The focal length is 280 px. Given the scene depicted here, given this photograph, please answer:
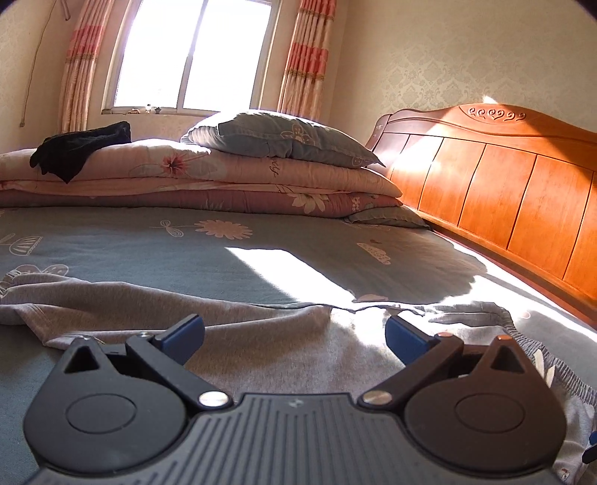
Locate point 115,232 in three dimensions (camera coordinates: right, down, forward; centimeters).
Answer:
(-42.4, -4.3, 55.7)

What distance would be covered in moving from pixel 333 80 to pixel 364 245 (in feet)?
7.38

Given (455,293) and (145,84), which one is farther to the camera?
(145,84)

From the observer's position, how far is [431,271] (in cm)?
67.2

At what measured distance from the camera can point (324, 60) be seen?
2.10 m

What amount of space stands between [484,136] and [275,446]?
133.9 cm

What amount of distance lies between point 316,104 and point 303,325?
2.34 meters

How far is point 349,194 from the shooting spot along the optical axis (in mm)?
1075

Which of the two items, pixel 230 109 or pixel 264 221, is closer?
pixel 264 221

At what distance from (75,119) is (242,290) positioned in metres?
2.36

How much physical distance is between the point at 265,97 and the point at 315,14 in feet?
3.29

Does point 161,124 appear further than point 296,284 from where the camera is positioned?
Yes

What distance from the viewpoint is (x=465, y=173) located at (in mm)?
1008

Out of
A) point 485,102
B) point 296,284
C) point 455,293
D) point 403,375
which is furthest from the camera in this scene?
point 485,102

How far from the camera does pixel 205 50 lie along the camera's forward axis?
1962 millimetres

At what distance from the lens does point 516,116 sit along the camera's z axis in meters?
0.79

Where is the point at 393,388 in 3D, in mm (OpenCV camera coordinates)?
(26, 36, 63)

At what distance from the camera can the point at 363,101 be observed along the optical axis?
1958mm

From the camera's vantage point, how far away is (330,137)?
3.231 ft

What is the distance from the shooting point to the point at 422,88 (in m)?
1.37

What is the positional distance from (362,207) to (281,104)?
63.34 inches

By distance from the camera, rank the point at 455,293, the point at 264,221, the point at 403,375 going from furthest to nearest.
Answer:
the point at 264,221, the point at 455,293, the point at 403,375

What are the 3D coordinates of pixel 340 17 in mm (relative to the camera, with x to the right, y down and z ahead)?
(452, -2339, 2016)
